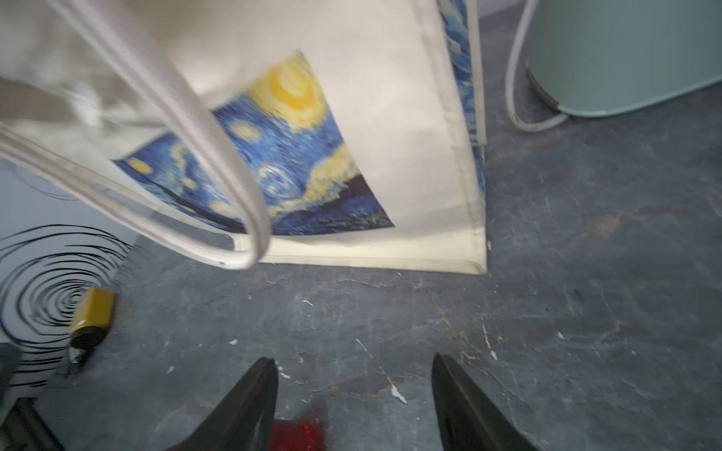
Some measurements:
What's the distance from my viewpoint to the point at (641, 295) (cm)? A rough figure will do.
roughly 18 cm

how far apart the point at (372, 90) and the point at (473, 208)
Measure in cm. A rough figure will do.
roughly 11 cm

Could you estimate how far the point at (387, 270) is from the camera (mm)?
roughly 275 mm

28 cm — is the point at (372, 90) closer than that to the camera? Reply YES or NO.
YES

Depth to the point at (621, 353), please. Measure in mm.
roughly 169 mm

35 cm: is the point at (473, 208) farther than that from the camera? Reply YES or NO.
NO

